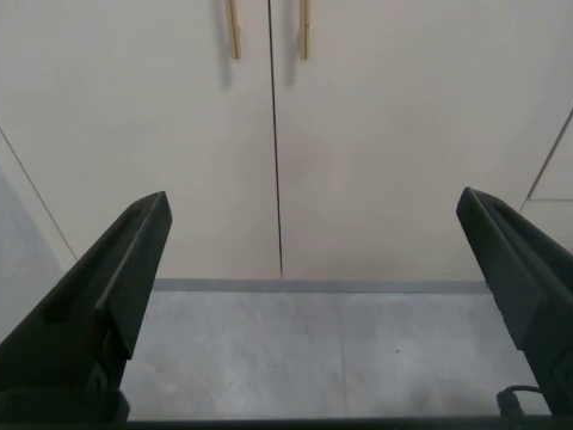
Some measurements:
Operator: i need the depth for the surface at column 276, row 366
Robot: Roughly 28.9 in from the viewpoint.
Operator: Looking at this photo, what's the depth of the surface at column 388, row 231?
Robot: Its depth is about 26.2 in.
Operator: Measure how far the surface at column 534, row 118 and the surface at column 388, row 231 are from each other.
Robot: Looks like 10.6 in.
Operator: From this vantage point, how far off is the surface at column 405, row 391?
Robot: I'd estimate 27.5 in.
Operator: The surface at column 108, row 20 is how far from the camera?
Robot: Around 17.4 in.
